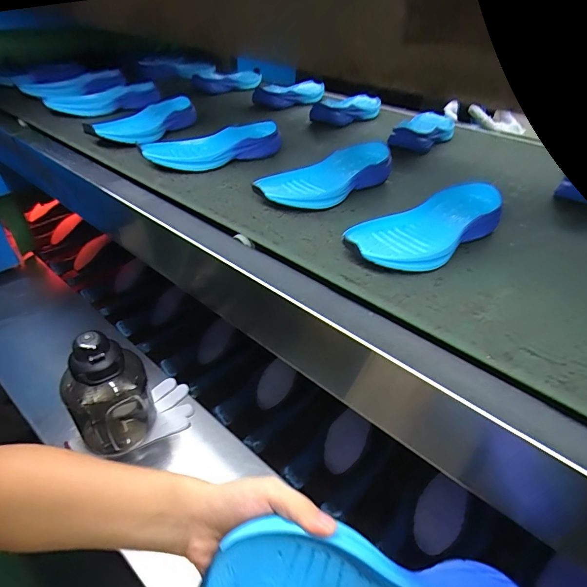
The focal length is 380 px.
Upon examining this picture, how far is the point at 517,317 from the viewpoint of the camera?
0.38 meters

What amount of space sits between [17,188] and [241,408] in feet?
2.50

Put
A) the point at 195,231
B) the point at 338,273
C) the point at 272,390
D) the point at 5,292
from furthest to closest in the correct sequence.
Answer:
the point at 5,292 > the point at 272,390 > the point at 195,231 > the point at 338,273

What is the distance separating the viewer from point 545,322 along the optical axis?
1.217 feet

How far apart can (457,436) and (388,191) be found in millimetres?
410

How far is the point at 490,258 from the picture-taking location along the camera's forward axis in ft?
1.52

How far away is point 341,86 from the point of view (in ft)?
3.81

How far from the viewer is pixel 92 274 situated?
3.848ft

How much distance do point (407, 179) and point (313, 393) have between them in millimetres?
464

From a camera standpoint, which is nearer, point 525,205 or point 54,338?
point 525,205

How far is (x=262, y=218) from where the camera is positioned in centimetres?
51.1

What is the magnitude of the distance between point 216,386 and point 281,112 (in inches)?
26.86

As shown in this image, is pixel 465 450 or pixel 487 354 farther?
pixel 465 450

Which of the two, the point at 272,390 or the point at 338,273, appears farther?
the point at 272,390

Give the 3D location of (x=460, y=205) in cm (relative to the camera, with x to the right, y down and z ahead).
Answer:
(23.2, -12.2, 52.3)

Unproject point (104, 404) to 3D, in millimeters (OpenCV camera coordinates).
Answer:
(-297, 175, 594)

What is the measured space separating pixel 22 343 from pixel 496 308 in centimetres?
99.6

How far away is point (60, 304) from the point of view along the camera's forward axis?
98.0 centimetres

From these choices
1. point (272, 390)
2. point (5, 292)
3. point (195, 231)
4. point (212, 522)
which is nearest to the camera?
point (212, 522)

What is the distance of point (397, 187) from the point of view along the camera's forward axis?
0.63 m

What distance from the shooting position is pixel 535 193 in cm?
63.4

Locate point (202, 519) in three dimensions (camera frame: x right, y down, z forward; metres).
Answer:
(-0.065, 0.161, 0.268)

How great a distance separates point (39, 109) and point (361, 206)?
27.53 inches
